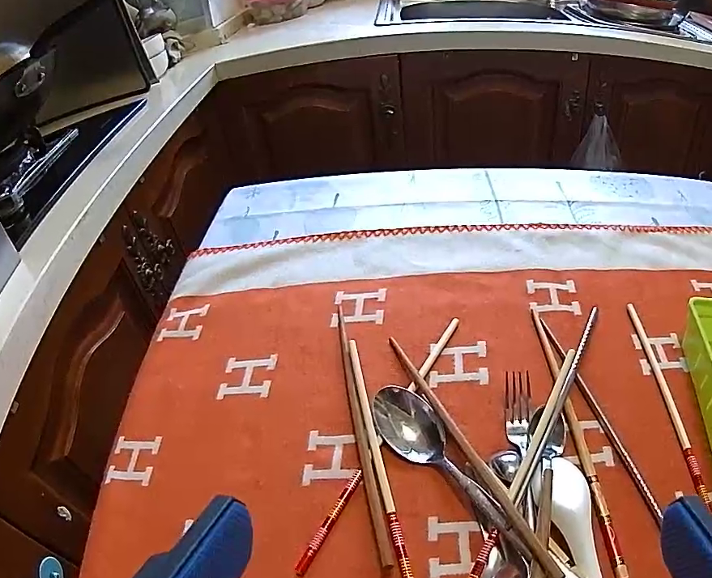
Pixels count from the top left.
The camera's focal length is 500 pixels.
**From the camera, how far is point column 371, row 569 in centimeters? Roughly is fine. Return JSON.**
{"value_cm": 27}

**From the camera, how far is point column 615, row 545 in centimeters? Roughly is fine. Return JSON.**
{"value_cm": 25}

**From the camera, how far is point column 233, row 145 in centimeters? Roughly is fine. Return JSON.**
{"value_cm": 99}

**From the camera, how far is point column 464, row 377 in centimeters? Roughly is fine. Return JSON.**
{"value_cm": 37}

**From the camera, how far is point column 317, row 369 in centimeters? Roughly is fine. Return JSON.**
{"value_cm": 40}

